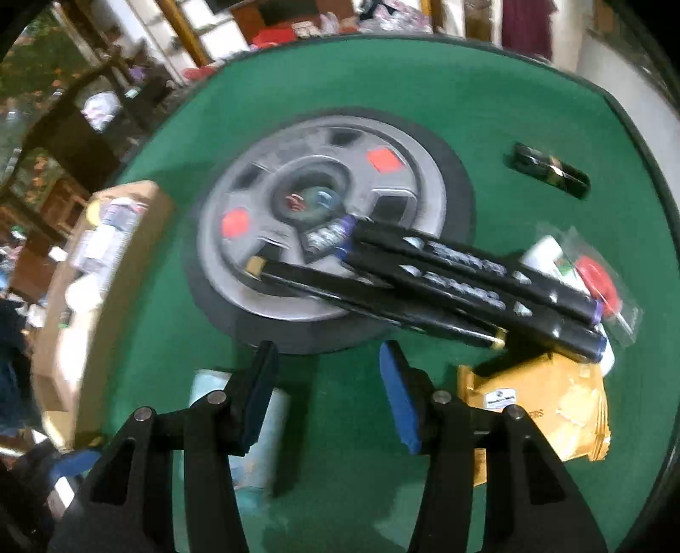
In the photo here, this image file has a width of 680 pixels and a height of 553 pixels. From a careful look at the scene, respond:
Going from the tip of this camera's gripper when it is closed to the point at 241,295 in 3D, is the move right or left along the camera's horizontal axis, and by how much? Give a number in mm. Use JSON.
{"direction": "left", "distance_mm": 58}

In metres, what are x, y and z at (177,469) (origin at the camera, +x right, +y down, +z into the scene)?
(-0.110, 0.138, 0.132)

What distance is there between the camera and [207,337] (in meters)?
0.16

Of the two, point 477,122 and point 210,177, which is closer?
point 477,122

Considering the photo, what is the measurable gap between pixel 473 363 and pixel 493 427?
0.06 meters

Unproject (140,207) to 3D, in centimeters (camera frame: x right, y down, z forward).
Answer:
(-18.0, -7.1, 20.0)

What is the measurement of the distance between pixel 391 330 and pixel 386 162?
0.13 metres

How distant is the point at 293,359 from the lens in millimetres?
144

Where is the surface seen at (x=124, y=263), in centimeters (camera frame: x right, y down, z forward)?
(-17.7, -1.5, 18.0)

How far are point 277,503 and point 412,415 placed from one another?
0.363 feet

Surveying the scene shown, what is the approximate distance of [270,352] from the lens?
10.7 centimetres

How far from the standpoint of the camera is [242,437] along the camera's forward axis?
0.211 feet

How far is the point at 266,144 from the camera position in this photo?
23.0 cm

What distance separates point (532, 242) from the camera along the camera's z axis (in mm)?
132

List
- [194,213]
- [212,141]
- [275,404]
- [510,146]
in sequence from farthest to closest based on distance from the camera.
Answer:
[212,141]
[194,213]
[510,146]
[275,404]

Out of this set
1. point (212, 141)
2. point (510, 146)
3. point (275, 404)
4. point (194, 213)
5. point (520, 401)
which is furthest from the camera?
point (212, 141)

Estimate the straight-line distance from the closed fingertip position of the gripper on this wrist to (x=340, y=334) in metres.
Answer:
0.02

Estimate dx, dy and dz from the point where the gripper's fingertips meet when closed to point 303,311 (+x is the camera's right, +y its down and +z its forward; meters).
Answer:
(-0.015, -0.019, 0.024)

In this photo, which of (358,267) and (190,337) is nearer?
(358,267)

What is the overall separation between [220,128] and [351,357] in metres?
0.31

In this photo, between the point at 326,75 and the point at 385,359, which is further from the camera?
the point at 326,75

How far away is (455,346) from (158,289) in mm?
227

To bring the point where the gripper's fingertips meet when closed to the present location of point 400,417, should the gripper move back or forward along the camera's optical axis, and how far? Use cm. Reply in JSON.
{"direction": "back", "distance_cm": 4.8}

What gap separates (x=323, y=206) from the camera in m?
0.18

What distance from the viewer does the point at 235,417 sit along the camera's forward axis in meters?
0.07

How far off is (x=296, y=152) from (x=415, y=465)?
9.67 inches

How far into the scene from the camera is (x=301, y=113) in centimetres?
24.1
